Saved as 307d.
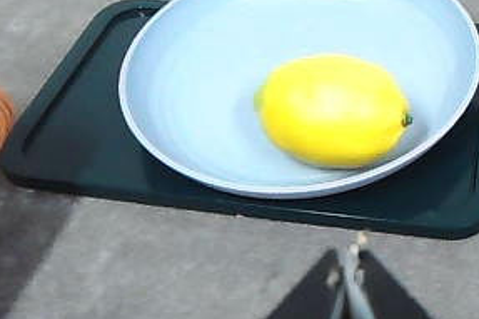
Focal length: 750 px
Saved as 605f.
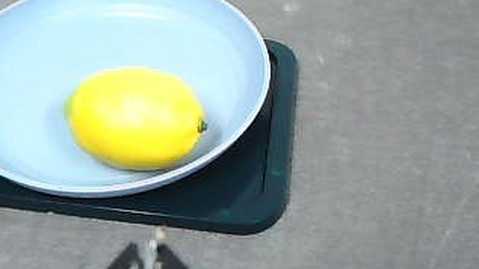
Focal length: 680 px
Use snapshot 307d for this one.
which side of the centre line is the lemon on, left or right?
right
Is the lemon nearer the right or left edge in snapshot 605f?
left
